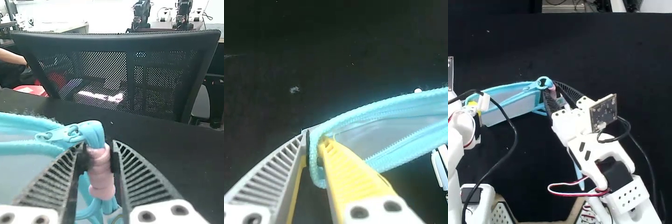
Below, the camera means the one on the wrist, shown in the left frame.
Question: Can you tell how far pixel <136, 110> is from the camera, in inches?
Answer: about 20.2 in

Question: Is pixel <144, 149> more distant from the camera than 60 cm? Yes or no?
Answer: no

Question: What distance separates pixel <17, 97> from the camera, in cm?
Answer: about 60.4 cm

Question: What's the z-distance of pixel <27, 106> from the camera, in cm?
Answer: about 55.5 cm

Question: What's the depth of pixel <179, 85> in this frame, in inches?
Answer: about 17.6 in

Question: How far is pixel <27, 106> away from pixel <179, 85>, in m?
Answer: about 0.383 m

